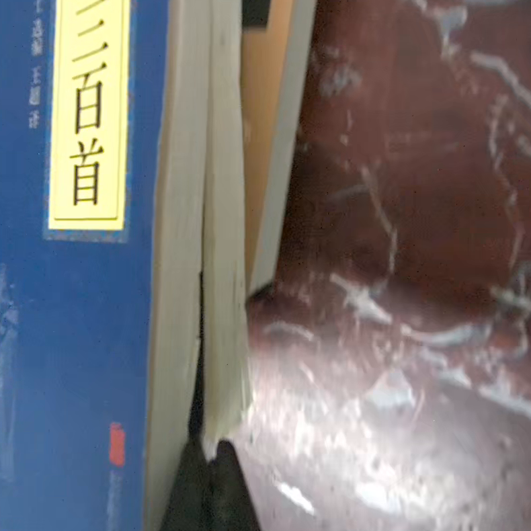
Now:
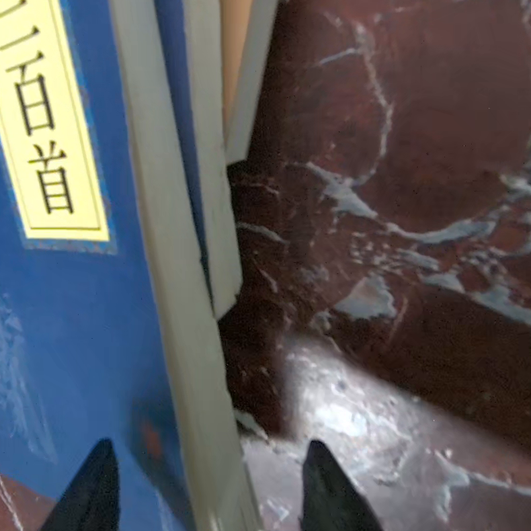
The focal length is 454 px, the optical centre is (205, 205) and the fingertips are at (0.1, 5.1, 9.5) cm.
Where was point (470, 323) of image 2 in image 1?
[479, 413]
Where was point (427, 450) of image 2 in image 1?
[455, 526]
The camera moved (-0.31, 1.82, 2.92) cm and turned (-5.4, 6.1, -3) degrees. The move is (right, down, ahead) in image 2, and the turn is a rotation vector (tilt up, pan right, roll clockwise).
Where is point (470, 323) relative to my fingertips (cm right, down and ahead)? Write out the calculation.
Match in image 1: (479, 413)
Lens distortion: small
Corrected for the turn = (479, 413) rotated by (5.4, -6.1, 3) degrees = (399, 365)
Disparity in x = 399 - 470 = -71 px
Pixels from centre = 399 - 205 = 194 px
Depth = (focal length * move right - pixels from centre * move ahead) / disparity = (454 * (-0.31) - 194 * 2.92) / (-71) = (-140.74 - 566.48) / (-71) = -707.22 / (-71) = 10.0 cm
Right of the camera: about 5.8 cm
Down from the camera: about 2.4 cm
Offset = (right, down, depth) - fingertips = (5.8, 2.4, 10.0) - (0.1, 5.1, 9.5) = (5.7, -2.7, 0.5) cm
Between the fingers? no
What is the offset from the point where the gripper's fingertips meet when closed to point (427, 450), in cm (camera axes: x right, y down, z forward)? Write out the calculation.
Match in image 1: (455, 526)
Lens distortion: small
Corrected for the turn = (455, 526) rotated by (5.4, -6.1, 3) degrees = (369, 463)
Disparity in x = 369 - 427 = -58 px
Pixels from centre = 369 - 205 = 164 px
Depth = (focal length * move right - pixels from centre * move ahead) / disparity = (454 * (-0.31) - 164 * 2.92) / (-58) = (-140.74 - 478.88) / (-58) = -619.62 / (-58) = 10.7 cm
Right of the camera: about 5.3 cm
Down from the camera: about 5.4 cm
Offset = (right, down, depth) - fingertips = (5.3, 5.4, 10.7) - (0.1, 5.1, 9.5) = (5.2, 0.3, 1.2) cm
Between the fingers? no
